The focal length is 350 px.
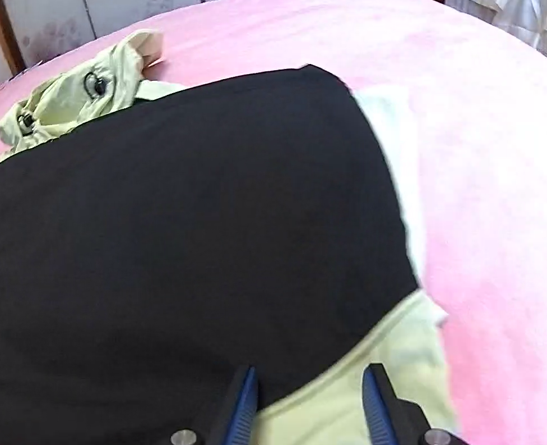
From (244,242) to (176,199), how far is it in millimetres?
53

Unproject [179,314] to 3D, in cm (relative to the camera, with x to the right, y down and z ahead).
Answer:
(-3.9, 3.6, 13.2)

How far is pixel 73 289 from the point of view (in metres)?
0.156

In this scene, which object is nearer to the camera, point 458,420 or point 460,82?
point 458,420

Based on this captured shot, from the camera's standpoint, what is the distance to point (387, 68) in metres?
0.310

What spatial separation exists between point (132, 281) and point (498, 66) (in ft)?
1.373

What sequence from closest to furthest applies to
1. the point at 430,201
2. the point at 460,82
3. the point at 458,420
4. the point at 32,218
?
the point at 458,420 → the point at 430,201 → the point at 32,218 → the point at 460,82

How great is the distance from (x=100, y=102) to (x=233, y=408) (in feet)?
1.154

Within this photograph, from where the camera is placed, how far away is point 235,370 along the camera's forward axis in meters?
0.116

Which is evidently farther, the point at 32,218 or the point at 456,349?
the point at 32,218

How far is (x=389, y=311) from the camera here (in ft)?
0.396

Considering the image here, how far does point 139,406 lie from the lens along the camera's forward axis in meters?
0.112

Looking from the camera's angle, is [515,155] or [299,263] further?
[515,155]

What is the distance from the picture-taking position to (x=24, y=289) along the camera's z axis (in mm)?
164

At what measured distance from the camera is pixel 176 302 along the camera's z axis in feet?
0.447

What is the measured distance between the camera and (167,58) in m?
0.487

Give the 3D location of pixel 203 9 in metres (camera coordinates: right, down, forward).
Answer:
(-0.244, -0.706, 0.953)

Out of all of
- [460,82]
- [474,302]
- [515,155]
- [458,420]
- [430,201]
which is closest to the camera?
[458,420]

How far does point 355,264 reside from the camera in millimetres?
136

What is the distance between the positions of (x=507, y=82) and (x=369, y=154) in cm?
24.0

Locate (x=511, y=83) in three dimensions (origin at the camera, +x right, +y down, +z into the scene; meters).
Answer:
(0.237, -0.159, 0.274)

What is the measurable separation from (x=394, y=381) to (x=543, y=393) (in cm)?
6.5

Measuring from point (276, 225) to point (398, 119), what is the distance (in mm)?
115
